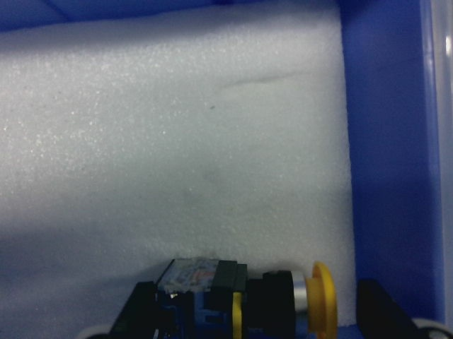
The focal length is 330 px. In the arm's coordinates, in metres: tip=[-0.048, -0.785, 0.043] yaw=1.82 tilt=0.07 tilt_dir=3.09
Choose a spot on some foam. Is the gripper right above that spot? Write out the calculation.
Foam: pixel (164, 137)
Spot straight below the gripper: (253, 288)
Gap right in the picture ≈ -0.043 m
Gap up in the picture ≈ 0.075 m
Picture right, in the arm's axes = (cos(yaw), sin(yaw)) = (cos(1.82), sin(1.82)) = (-0.247, 0.969)
Picture up, in the arm's axes = (-sin(yaw), cos(yaw)) = (-0.969, -0.247)
Move = gap right * picture right + gap up * picture up = -0.043 * (-0.247, 0.969) + 0.075 * (-0.969, -0.247) = (-0.062, -0.060) m
New position = tip + move = (-0.048, -0.785) + (-0.062, -0.060) = (-0.110, -0.845) m
Distance to move = sqrt((-0.062)^2 + (-0.060)^2) = 0.086 m
Lined up (within 0.02 m)? 0.086 >= 0.02, so no
